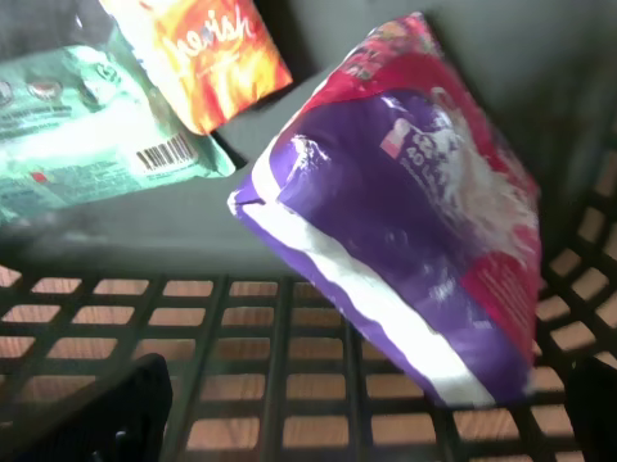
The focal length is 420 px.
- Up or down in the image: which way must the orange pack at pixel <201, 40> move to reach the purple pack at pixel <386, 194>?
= down
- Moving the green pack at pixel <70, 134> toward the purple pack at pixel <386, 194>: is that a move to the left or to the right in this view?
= right
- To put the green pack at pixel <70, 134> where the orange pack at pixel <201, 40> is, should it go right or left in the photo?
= right
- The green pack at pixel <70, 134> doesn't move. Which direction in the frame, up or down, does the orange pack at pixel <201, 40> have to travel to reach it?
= down
